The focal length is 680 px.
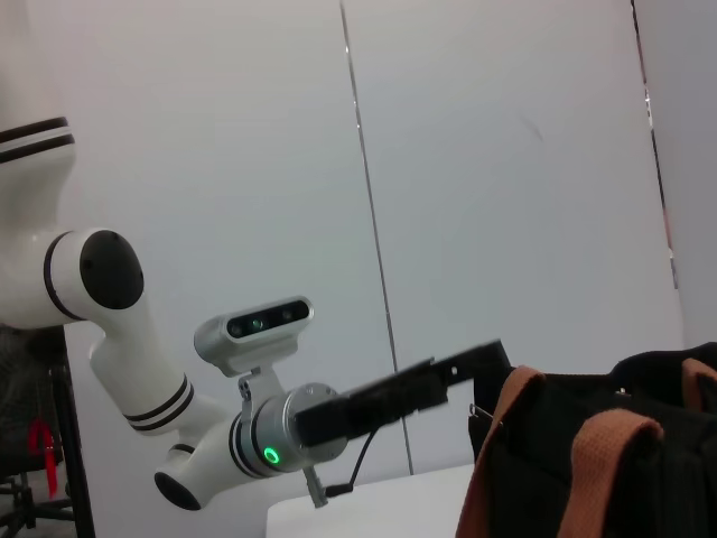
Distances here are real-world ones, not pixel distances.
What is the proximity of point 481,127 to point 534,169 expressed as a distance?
9.0 centimetres

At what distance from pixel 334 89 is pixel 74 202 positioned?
34.3 centimetres

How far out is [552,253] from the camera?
0.892m

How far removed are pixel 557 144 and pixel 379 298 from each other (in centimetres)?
30.6

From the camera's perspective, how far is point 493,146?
2.871 feet

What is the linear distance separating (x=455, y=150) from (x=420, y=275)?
0.165 metres

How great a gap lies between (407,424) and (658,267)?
1.287ft

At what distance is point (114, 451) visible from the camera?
82.6 cm

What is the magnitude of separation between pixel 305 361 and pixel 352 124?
11.99 inches

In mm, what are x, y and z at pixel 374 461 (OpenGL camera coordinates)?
(11, -241, -859)

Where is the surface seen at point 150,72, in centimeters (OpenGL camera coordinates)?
(-26.0, 24.0, -82.7)

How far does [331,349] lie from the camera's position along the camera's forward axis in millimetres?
863

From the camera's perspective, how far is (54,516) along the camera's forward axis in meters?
2.122

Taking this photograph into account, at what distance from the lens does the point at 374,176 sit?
0.859 meters

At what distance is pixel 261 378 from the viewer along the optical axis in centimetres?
57.3

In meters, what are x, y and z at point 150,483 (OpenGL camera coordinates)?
(-0.261, -0.258, -0.828)

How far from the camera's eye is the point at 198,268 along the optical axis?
0.840 metres

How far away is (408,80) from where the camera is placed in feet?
2.817
